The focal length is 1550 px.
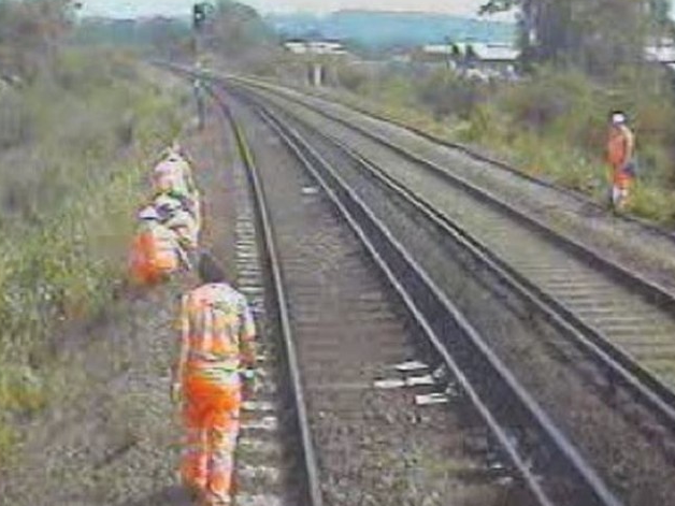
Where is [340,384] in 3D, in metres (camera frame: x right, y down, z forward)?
(0.02, 1.08, 12.73)

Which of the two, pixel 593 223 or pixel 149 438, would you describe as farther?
pixel 593 223

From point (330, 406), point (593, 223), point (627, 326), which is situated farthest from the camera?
point (593, 223)

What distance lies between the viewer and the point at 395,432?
36.4 ft

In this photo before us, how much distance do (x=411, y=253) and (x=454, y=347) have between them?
585cm

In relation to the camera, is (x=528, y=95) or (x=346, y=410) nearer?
(x=346, y=410)

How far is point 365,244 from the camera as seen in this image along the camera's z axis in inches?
795

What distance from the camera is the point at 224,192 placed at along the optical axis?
1077 inches

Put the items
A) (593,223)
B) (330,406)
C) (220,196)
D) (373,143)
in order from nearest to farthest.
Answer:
1. (330,406)
2. (593,223)
3. (220,196)
4. (373,143)

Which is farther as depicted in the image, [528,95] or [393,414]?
[528,95]

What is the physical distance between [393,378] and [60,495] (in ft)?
12.1

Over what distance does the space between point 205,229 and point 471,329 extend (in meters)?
8.52

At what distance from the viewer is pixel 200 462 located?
31.3 ft

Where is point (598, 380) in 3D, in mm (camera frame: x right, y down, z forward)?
(2101, 1031, 12536)

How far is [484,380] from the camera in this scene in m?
12.5

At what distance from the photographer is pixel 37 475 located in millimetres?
10444

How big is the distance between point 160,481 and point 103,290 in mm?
7110

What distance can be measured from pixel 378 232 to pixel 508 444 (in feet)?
36.3

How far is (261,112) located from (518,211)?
28439 millimetres

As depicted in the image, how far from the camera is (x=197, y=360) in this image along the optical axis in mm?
9315

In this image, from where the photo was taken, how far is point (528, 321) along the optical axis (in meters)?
15.1

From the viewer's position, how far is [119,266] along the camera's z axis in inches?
716

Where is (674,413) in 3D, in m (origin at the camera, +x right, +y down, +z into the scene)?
(2.42, 1.15, 11.17)
